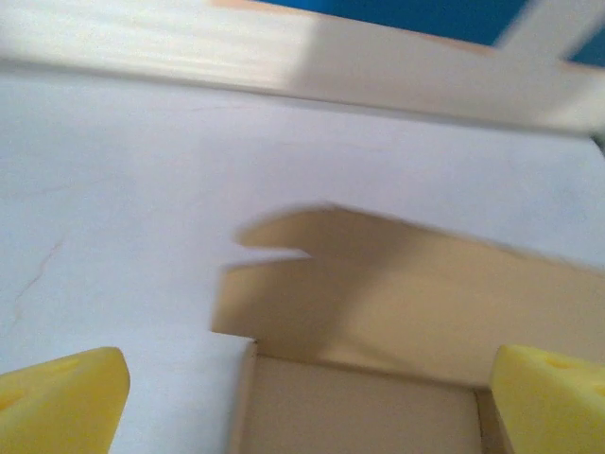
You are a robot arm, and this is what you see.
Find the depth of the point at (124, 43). 18.6 inches
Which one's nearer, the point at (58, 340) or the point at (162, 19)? The point at (58, 340)
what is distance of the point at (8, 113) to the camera 17.0 inches
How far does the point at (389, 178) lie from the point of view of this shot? 21.5 inches
